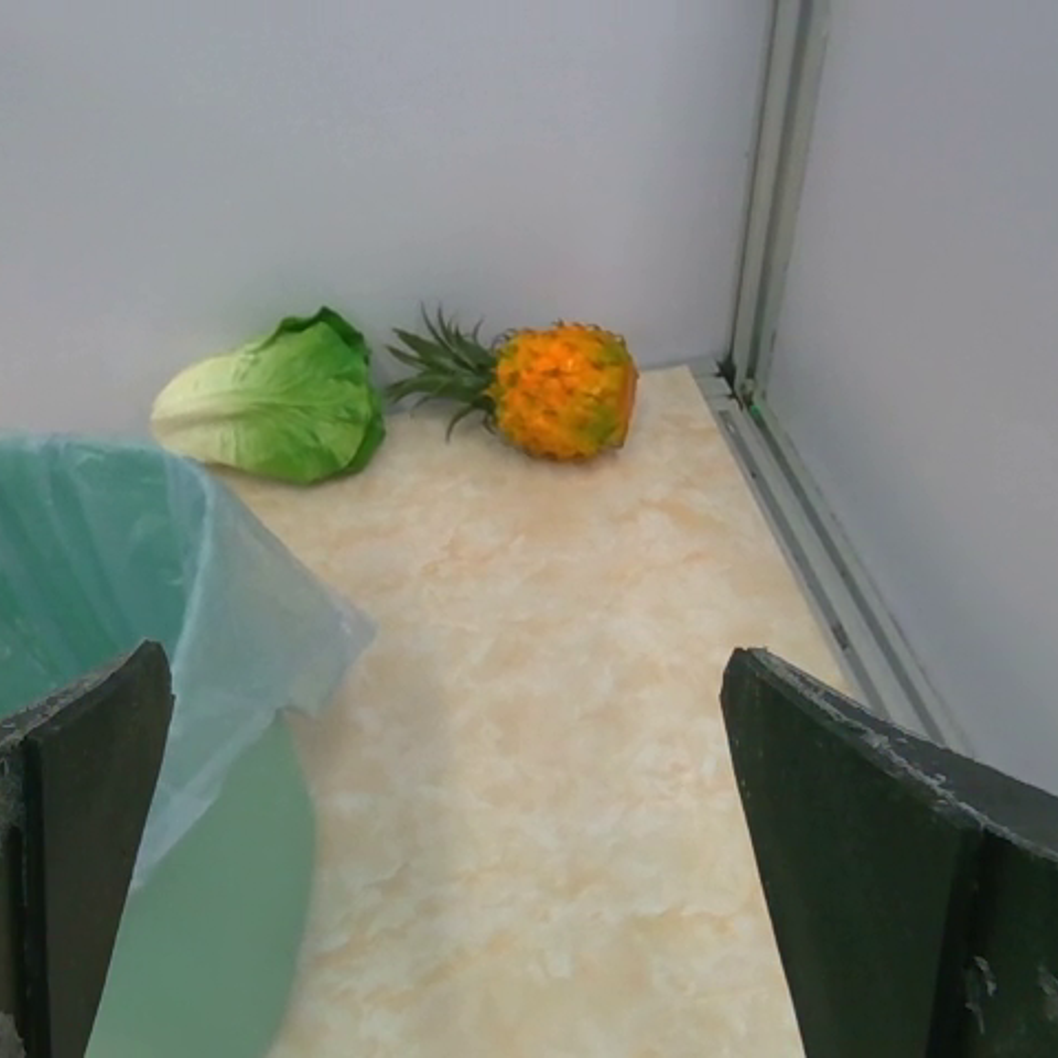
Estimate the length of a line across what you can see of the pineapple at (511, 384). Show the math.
Physical size: about 8.1 cm
Opposite edges: (508, 441), (515, 331)
Apparent size = sqrt((515 - 508)^2 + (441 - 331)^2) = 110 px
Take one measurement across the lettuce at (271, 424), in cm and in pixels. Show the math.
Physical size: about 10.8 cm
Opposite edges: (246, 345), (289, 481)
Apparent size = sqrt((289 - 246)^2 + (481 - 345)^2) = 143 px
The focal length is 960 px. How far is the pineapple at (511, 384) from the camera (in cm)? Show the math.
Depth = focal length * physical size / apparent size = 960 * 8.1 / 110 = 70.7 cm
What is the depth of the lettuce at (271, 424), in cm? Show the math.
Depth = focal length * physical size / apparent size = 960 * 10.8 / 143 = 72.5 cm
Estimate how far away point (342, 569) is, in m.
0.69
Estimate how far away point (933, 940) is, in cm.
8.4
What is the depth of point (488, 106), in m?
0.66
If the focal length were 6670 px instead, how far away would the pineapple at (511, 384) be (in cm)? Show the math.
Depth = focal length * physical size / apparent size = 6670 * 8.1 / 110 = 491.2 cm
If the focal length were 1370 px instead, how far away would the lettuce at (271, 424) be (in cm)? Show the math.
Depth = focal length * physical size / apparent size = 1370 * 10.8 / 143 = 103.5 cm
